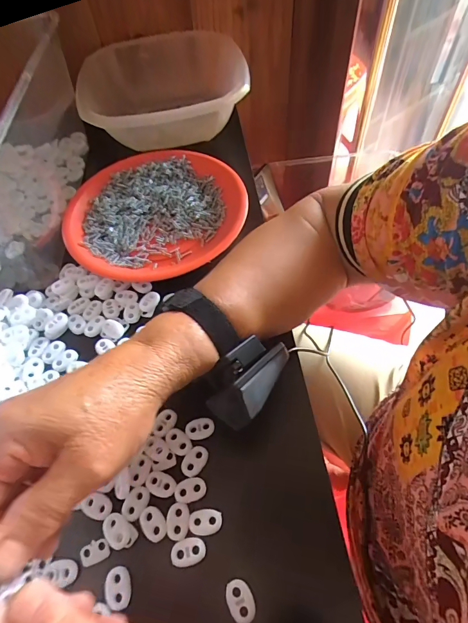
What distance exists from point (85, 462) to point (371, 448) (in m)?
0.29

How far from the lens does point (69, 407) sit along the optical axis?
0.18 meters

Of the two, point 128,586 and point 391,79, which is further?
point 391,79

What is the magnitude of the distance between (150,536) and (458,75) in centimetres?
106.3

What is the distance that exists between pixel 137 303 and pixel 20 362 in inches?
4.43

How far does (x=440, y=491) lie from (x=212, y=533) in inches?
5.83

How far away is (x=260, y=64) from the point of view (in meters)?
0.60

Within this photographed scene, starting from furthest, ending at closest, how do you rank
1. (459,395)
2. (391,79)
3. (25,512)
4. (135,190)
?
(391,79), (135,190), (459,395), (25,512)

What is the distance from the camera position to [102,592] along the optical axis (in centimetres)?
23.2

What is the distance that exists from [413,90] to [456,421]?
758 mm

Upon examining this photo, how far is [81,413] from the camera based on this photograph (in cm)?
18.1

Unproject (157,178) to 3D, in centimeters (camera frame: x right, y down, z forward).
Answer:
(-9.0, -15.6, 42.5)

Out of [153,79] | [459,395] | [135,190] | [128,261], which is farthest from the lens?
[153,79]

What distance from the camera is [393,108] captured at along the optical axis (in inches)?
28.75

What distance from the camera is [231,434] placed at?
282mm

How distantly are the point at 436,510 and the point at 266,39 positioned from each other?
644mm

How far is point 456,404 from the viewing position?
22.0cm

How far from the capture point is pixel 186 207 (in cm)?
40.4

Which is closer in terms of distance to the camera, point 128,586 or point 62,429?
point 62,429

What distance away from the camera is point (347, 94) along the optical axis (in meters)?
1.11

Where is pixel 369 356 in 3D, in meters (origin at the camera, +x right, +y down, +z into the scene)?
(0.184, 0.062, 0.492)

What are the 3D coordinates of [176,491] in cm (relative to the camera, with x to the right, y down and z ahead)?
(-4.1, 12.9, 25.9)

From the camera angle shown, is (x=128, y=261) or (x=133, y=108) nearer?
(x=128, y=261)
